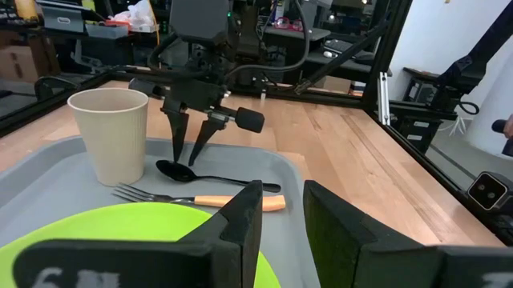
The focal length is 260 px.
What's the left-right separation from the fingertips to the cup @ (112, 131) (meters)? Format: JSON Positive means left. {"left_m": 0.168}
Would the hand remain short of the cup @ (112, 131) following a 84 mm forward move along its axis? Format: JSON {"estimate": true}
